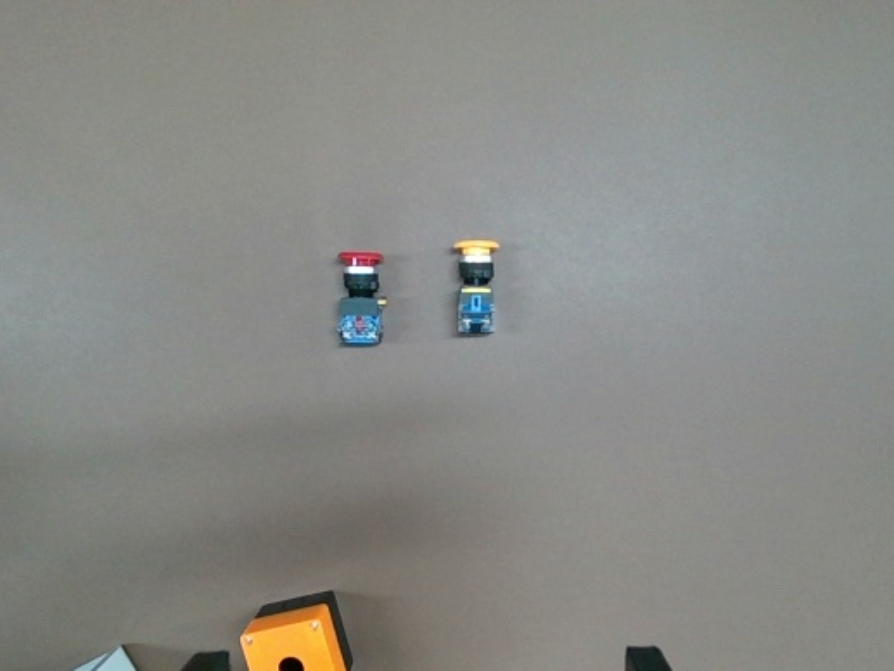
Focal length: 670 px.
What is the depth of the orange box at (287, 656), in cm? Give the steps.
True size ≈ 8.7 cm
Edges: (247, 667), (346, 642)
Size in the image = √((346 - 247)² + (667 - 642)²) = 102 px
Distance = focal length · true size / size in the image = 670 · 8.7 / 102 = 57.1 cm
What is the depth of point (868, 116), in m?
0.571
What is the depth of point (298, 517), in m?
0.621
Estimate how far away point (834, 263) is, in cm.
59.1
